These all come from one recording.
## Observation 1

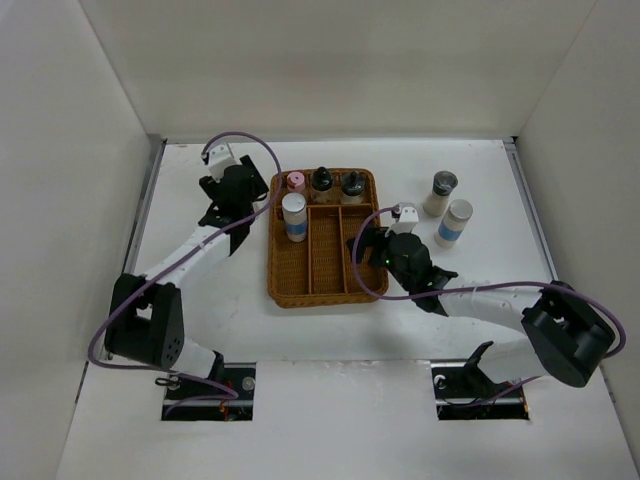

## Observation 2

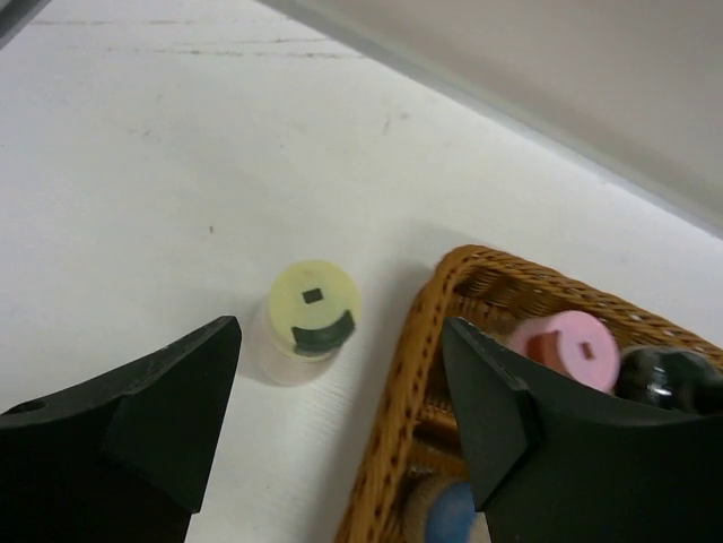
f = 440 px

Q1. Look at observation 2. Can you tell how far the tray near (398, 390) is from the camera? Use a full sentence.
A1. Relative to the camera, the tray near (398, 390) sits at a depth of 26.7 centimetres.

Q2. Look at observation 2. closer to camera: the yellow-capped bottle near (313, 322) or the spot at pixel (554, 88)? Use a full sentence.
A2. Between the spot at pixel (554, 88) and the yellow-capped bottle near (313, 322), the nearer to the camera turns out to be the yellow-capped bottle near (313, 322).

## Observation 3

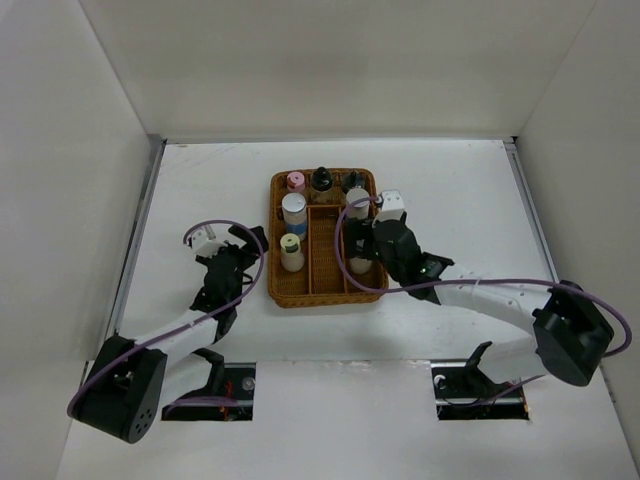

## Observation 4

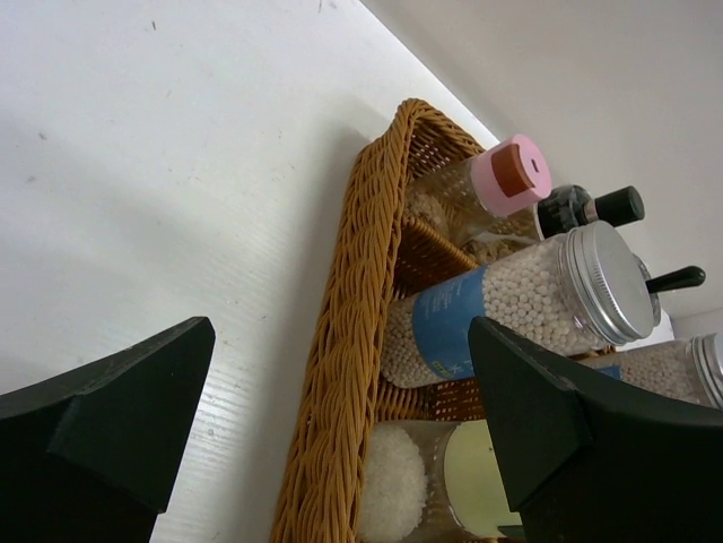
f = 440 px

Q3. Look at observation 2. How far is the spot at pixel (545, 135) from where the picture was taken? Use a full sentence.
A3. The spot at pixel (545, 135) has a depth from the camera of 43.8 centimetres.

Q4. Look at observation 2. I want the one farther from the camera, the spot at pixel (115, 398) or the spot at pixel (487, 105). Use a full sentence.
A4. Of the spot at pixel (115, 398) and the spot at pixel (487, 105), the one farther from the camera is the spot at pixel (487, 105).

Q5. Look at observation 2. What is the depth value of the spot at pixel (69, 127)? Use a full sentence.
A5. Seen from the camera, the spot at pixel (69, 127) lies at a depth of 32.6 centimetres.

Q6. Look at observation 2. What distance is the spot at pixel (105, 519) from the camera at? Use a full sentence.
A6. The distance between the lens and the spot at pixel (105, 519) is 7.4 centimetres.

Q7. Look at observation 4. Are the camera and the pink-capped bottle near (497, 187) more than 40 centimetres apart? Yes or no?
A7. no

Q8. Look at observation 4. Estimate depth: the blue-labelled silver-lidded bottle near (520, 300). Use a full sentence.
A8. The camera sees the blue-labelled silver-lidded bottle near (520, 300) at a depth of 21.0 centimetres.

